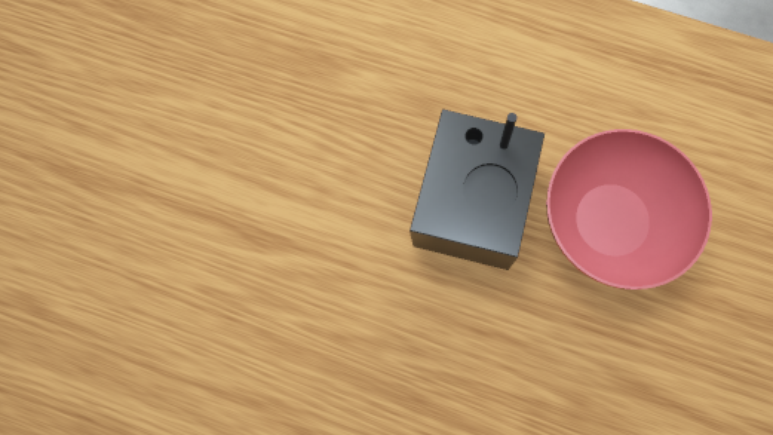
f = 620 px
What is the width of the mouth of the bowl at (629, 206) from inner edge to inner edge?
89 mm
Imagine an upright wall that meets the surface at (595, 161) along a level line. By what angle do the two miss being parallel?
39°
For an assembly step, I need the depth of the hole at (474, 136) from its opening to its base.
19 mm
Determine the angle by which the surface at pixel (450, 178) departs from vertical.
90°
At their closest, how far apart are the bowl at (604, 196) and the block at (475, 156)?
9 mm
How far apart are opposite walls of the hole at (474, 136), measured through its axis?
10 mm
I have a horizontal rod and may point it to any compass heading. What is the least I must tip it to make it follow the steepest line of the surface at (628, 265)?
43°
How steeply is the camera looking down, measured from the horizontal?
76°
